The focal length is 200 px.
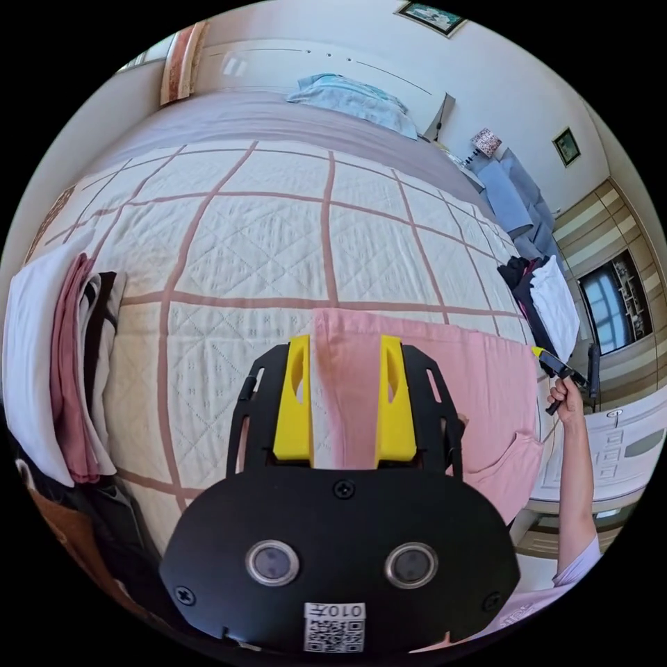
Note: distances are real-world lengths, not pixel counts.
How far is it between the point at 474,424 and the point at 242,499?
0.33 m

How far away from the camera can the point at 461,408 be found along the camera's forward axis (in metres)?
0.25

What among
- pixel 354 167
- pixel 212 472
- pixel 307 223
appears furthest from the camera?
pixel 354 167

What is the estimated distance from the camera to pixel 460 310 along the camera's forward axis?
12.21 inches

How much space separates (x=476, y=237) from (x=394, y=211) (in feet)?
1.12

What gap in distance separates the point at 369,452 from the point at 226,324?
20.2cm

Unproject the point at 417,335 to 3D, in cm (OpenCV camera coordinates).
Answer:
(11.2, -0.7, 25.6)

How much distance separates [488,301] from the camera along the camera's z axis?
0.36m

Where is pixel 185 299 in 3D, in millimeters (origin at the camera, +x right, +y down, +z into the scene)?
(-163, -44, 172)

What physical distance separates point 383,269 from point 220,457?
30.7cm

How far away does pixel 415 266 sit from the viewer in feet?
0.99

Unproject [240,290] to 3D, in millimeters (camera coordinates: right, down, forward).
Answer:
(-105, -54, 196)

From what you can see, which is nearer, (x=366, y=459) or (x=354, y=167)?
(x=366, y=459)

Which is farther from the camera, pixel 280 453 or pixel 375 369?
pixel 375 369

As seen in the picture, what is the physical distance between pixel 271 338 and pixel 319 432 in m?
0.11

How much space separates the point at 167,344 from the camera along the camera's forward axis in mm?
154

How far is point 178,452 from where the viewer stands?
12.9 centimetres

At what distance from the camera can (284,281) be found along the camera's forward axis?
0.22m

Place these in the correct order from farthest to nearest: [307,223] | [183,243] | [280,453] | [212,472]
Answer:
[307,223], [183,243], [212,472], [280,453]

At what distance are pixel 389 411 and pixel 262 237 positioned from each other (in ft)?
0.82

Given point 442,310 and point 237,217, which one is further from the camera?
point 442,310

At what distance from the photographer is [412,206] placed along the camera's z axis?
0.38 metres

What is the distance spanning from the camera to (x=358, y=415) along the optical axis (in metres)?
0.20
